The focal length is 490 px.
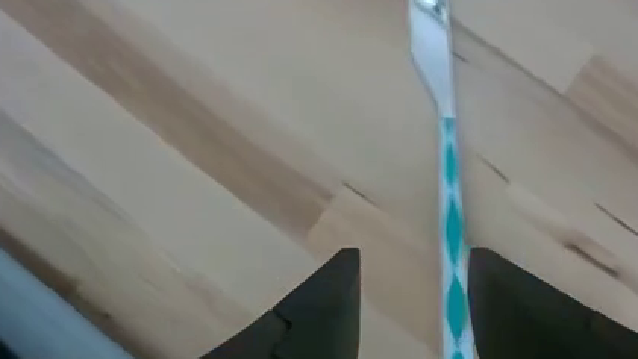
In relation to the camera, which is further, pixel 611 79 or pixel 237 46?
pixel 237 46

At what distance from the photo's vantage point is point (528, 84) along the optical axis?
0.228m

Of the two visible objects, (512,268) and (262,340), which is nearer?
(262,340)

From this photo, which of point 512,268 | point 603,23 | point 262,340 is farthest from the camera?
point 603,23

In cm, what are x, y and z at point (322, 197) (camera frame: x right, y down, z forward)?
(0.2, 0.9, 24.6)

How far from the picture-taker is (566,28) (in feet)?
0.733

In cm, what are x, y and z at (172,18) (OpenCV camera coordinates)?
(-7.5, -8.3, 26.2)

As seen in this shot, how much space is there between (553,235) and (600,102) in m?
0.067

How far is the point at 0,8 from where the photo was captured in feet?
0.939

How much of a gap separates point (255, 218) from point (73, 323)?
0.368 ft

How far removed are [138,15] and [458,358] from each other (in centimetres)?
24.0

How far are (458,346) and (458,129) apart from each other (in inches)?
4.20

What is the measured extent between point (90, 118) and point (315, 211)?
0.133 metres

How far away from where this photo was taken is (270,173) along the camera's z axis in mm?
252

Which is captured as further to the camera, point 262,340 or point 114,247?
point 114,247

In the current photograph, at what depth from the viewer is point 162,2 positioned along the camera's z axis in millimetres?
263

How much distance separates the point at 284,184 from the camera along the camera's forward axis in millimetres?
250

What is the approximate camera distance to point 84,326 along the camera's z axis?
26.8 centimetres

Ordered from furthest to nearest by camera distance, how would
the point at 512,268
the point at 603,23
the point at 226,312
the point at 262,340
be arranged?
the point at 226,312 → the point at 603,23 → the point at 512,268 → the point at 262,340

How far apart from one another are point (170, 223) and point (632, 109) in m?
0.237

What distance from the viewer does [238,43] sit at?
254 mm

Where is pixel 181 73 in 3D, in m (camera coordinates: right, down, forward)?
(-0.070, -0.055, 0.262)

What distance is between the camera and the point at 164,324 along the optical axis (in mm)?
268
